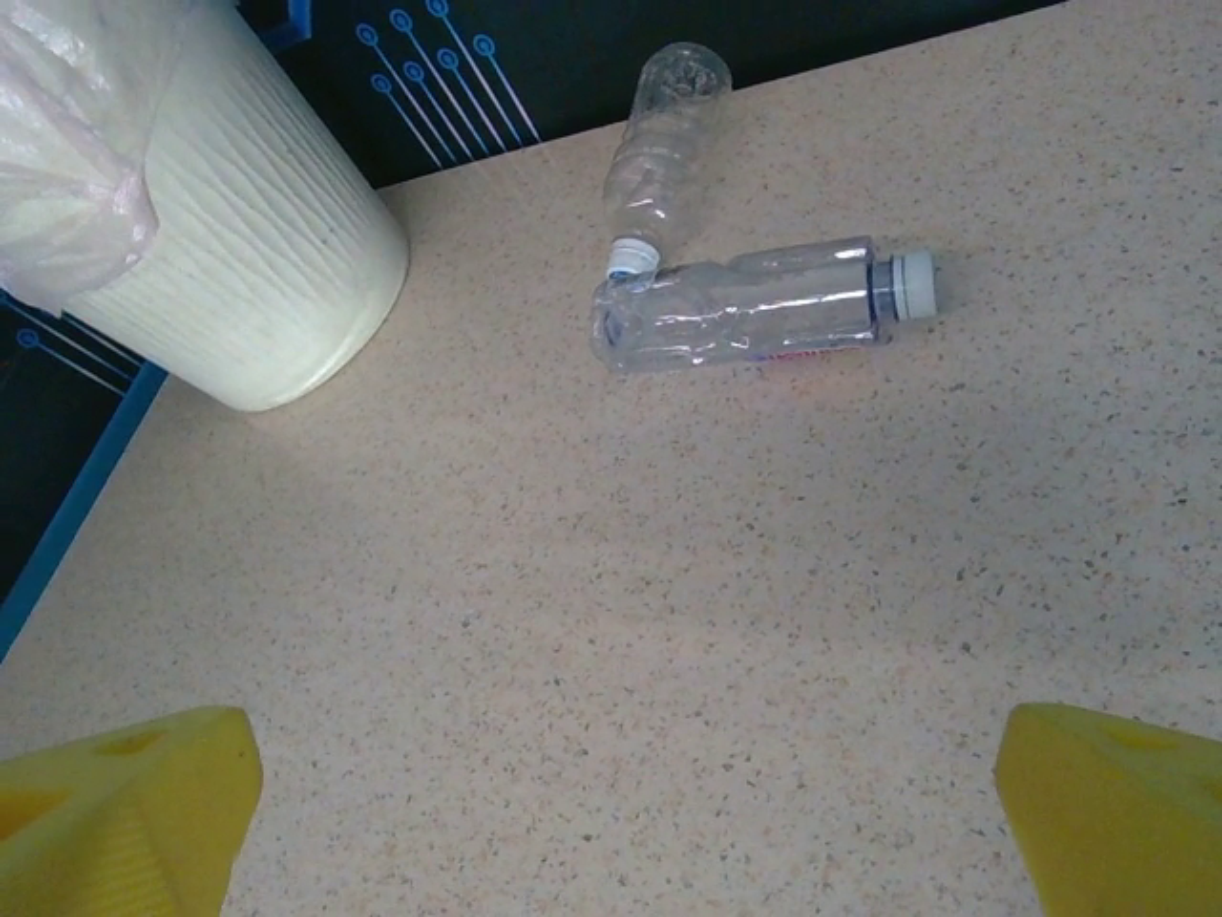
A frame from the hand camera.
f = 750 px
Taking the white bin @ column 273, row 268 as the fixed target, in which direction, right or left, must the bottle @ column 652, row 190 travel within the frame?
Left
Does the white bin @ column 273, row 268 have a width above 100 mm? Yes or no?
Yes
